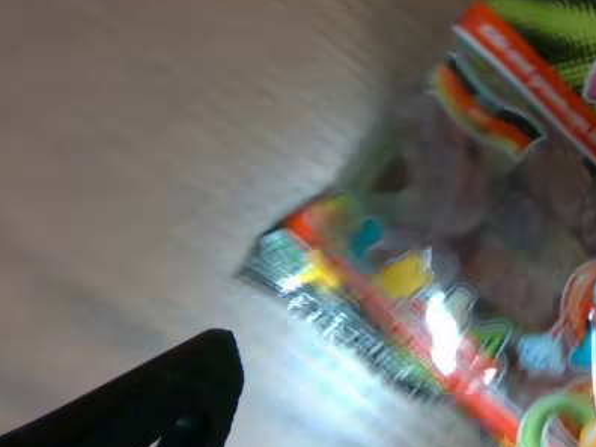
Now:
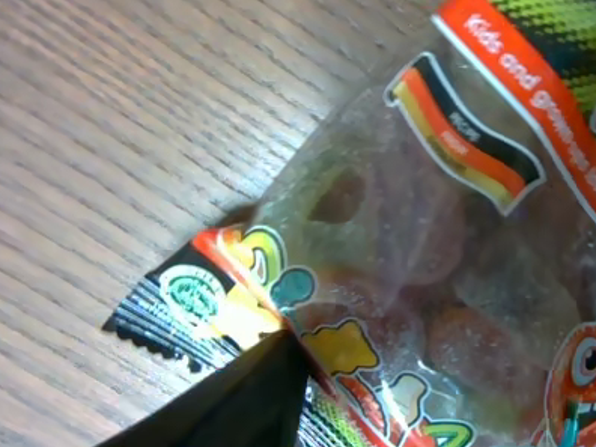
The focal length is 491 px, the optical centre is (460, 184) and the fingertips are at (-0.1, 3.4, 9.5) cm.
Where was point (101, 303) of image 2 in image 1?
[230, 259]
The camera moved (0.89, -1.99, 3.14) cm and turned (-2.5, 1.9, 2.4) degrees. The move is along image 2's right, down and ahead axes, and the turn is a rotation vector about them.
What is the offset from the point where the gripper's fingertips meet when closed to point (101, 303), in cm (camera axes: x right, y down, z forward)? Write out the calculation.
Same point in image 1: (230, 259)
Lens distortion: small
Without the rotation = (230, 259) rotated by (2.5, -1.9, -2.4) degrees = (214, 248)
Shift in x = 214 - 101 = 113 px
Pixels from centre = 214 - 460 = -246 px
Depth = (focal length * move right - pixels from centre * move ahead) / shift = (491 * 0.89 - (-246) * 3.14) / 113 = (436.99 - (-772.44)) / 113 = 1209.43 / 113 = 10.7 cm
Right of the camera = (x - centre x) * depth / focal length = (101 - 460) * 10.7 / 491 = -7.8 cm
Down from the camera = (y - centre y) * depth / focal length = (303 - 184) * 10.7 / 491 = 2.6 cm
Offset = (right, down, depth) - fingertips = (-7.8, 2.6, 10.7) - (-0.1, 3.4, 9.5) = (-7.7, -0.8, 1.2) cm
Would closing now pinch that exact spot? no
